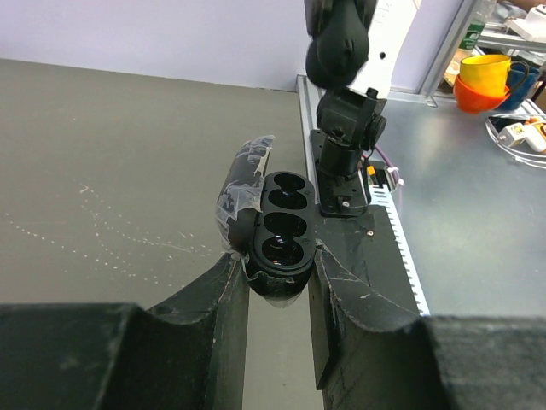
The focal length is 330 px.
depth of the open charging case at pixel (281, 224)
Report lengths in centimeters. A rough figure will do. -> 13 cm
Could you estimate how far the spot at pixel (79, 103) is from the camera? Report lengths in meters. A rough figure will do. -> 0.57 m
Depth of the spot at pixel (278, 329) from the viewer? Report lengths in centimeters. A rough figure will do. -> 35 cm
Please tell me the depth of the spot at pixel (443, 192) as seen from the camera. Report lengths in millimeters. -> 535 mm
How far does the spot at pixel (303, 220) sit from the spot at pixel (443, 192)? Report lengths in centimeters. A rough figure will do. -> 48 cm
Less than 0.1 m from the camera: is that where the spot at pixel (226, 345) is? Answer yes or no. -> yes
